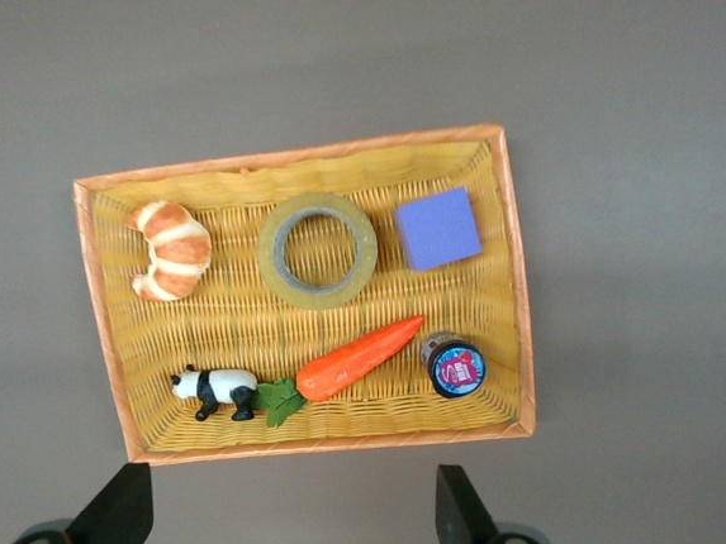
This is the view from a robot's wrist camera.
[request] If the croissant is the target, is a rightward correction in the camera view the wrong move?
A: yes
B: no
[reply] A
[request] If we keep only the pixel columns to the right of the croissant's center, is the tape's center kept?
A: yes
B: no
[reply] A
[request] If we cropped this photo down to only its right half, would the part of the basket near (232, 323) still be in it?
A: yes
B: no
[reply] B
